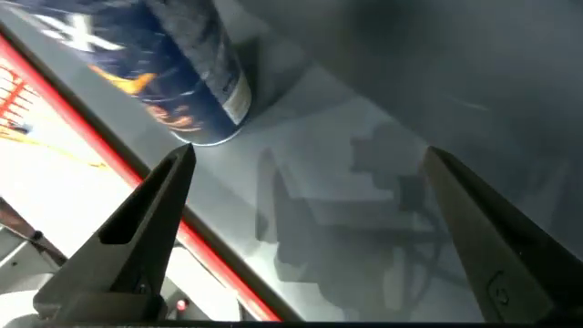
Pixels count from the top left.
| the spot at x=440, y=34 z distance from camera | 231 mm. |
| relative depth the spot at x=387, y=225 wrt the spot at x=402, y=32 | -34 mm. |
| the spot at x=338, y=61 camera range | 232 mm. |
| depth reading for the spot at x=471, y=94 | 217 mm. |
